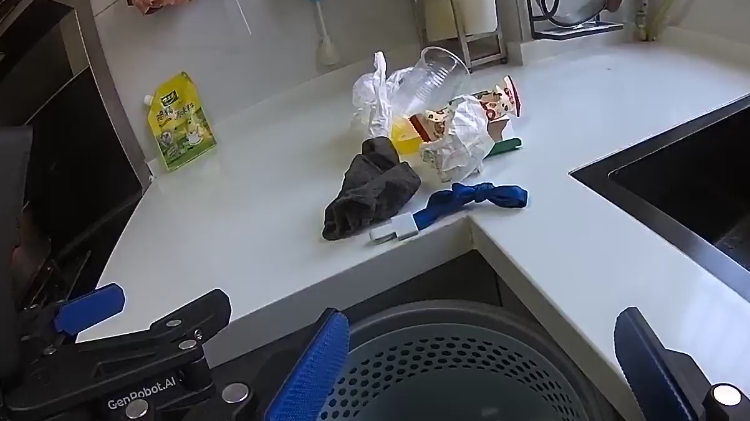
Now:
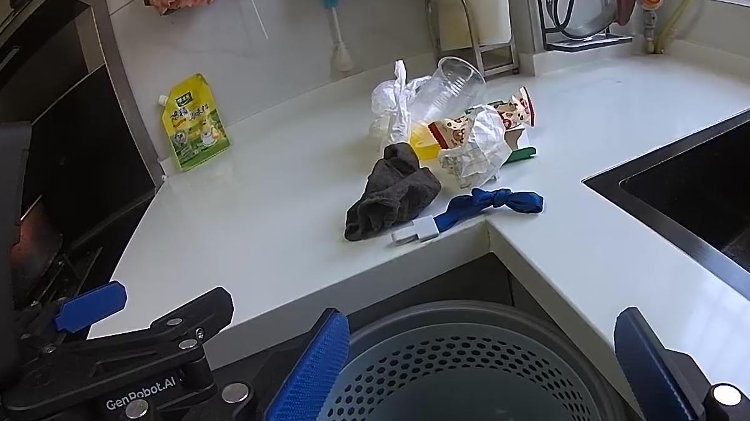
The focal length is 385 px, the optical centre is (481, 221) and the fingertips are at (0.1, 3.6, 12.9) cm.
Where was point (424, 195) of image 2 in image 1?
[402, 191]
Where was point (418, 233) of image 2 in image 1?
[396, 231]
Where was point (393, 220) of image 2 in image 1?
[371, 217]
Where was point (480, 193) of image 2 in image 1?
[460, 188]
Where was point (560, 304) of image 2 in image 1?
[544, 304]
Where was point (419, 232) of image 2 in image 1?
[398, 230]
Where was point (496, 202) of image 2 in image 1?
[477, 196]
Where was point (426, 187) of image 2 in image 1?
[404, 183]
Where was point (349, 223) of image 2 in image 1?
[327, 222]
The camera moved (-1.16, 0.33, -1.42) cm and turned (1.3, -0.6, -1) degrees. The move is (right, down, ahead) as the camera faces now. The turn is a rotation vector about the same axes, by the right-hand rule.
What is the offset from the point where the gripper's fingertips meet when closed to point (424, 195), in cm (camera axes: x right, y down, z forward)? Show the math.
Match in image 1: (402, 191)
Lens distortion: small
Without the rotation = (402, 191) rotated by (-1.3, 0.6, 1) degrees = (407, 198)
Disparity in x = 407 - 424 = -17 px
Pixels from centre = 407 - 481 = -74 px
Depth = (focal length * move right - pixels from centre * move ahead) / disparity = (385 * (-1.16) - (-74) * (-1.42)) / (-17) = (-446.6 - 105.08) / (-17) = -551.68 / (-17) = 32.5 cm
Right of the camera = (x - centre x) * depth / focal length = (424 - 481) * 32.5 / 385 = -4.8 cm
Down from the camera = (y - centre y) * depth / focal length = (195 - 221) * 32.5 / 385 = -2.2 cm
Offset = (right, down, depth) - fingertips = (-4.8, -2.2, 32.5) - (0.1, 3.6, 12.9) = (-4.9, -5.8, 19.6) cm
Is that point where the fingertips would close? no
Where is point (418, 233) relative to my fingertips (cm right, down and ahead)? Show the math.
Match in image 1: (396, 231)
Lens distortion: too large to triangulate
Estimated depth: about 30.5 cm
Right of the camera = (x - centre x) * depth / focal length = (418 - 481) * 30.5 / 385 = -5.0 cm
Down from the camera = (y - centre y) * depth / focal length = (233 - 221) * 30.5 / 385 = 1.0 cm
Offset = (right, down, depth) - fingertips = (-5.0, 1.0, 30.5) - (0.1, 3.6, 12.9) = (-5.1, -2.6, 17.6) cm
Is that point where the fingertips would close? no
